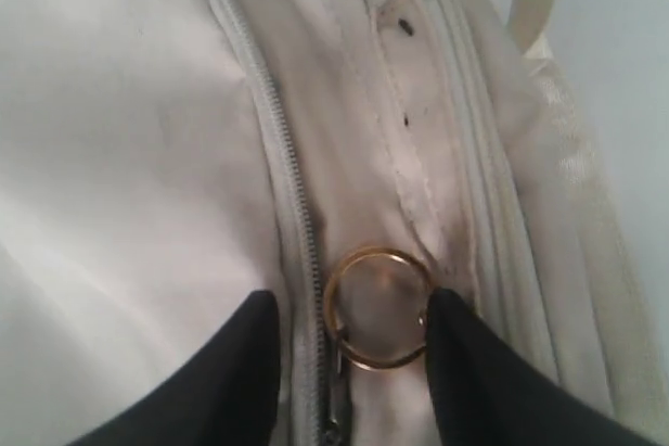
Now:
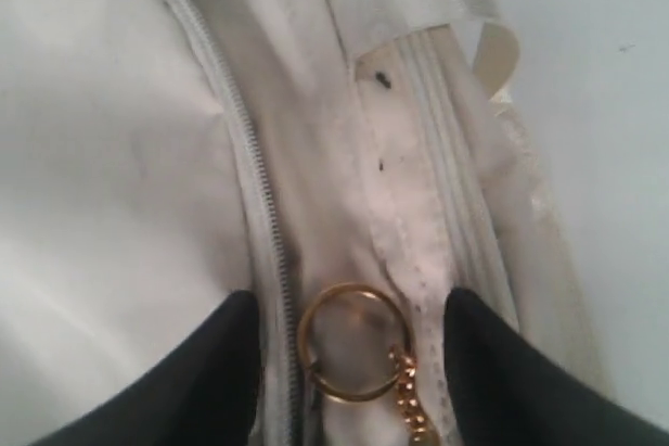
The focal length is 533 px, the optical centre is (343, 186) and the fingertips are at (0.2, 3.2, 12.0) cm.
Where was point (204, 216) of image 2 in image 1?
[231, 187]
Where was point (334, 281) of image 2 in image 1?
[361, 244]
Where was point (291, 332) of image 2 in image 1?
[318, 298]
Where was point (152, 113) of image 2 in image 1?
[175, 78]
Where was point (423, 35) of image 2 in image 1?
out of view
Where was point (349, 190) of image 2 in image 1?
[373, 148]
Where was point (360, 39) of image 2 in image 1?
out of view
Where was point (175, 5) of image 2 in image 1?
out of view
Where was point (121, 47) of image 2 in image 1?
[142, 13]
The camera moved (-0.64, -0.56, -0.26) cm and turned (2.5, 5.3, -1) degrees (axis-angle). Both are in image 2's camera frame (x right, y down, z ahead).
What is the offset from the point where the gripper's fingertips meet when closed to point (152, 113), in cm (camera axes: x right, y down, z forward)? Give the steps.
Match in image 1: (175, 78)
Lens distortion: small
Corrected for the turn = (175, 78) rotated by (-2.5, -5.3, 1) degrees = (122, 95)
Parallax in x = 122 - 152 = -30 px
Pixels from centre = 122 - 343 = -221 px
Depth = (focal length · move right - pixels from centre · move ahead) / parallax = (533 · (-0.64) - (-221) · (-0.26)) / (-30) = (-341.12 - 57.46) / (-30) = -398.58 / (-30) = 13.3 cm
Right of the camera = (x - centre x) · depth / focal length = (152 - 343) · 13.3 / 533 = -4.8 cm
Down from the camera = (y - centre y) · depth / focal length = (113 - 186) · 13.3 / 533 = -1.8 cm
From the fingertips = (right, down, depth) - fingertips = (-4.8, -1.8, 13.3) - (0.2, 3.2, 12.0) = (-5.0, -5.0, 1.3) cm
Between the fingers? no
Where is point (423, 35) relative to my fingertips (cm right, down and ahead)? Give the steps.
Match in image 1: out of view, so can't triangulate
Estimated depth ≈ 13.2 cm
Right of the camera = (x - centre x) · depth / focal length = (423 - 343) · 13.2 / 533 = 2.0 cm
Down from the camera = (y - centre y) · depth / focal length = (35 - 186) · 13.2 / 533 = -3.7 cm
From the fingertips = (right, down, depth) - fingertips = (2.0, -3.7, 13.2) - (0.2, 3.2, 12.0) = (1.8, -6.9, 1.2) cm
Between the fingers? no
